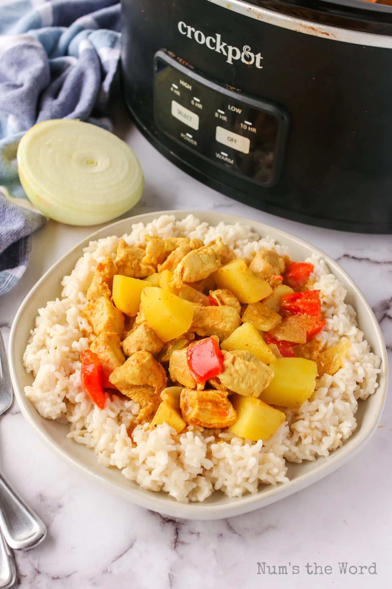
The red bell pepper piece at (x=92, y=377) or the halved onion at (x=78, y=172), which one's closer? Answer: red bell pepper piece
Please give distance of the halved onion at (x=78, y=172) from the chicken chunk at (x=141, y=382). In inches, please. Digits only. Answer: 8.2
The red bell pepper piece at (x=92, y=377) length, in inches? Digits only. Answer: 1.4
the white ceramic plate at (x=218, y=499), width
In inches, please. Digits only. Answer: 8.3
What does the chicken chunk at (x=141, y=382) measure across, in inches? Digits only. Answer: 1.1
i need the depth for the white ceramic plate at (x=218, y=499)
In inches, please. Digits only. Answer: 17.4
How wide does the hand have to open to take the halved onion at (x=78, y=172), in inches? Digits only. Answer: 3.9
